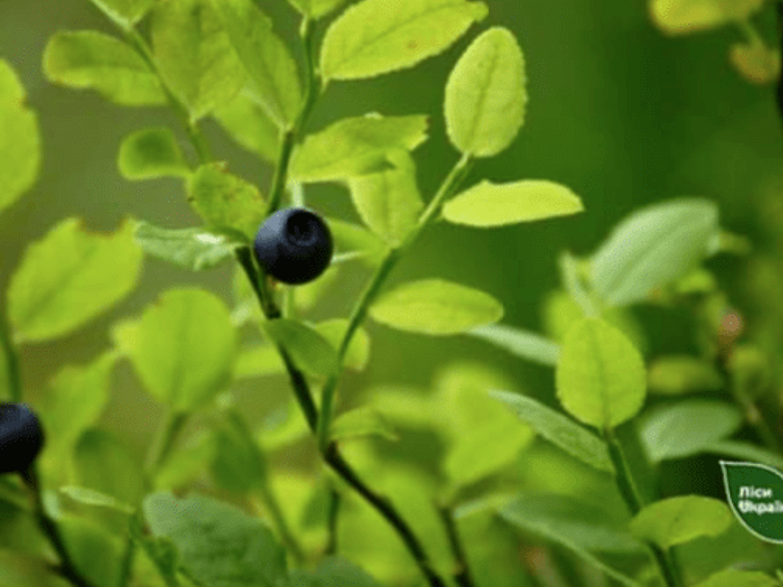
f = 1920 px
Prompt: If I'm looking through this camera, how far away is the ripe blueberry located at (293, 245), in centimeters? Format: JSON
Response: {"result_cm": 17.9}

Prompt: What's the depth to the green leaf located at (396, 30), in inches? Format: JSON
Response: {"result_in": 7.5}

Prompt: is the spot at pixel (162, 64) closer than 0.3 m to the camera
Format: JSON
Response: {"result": true}

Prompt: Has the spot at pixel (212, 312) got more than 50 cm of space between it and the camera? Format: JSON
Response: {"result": false}

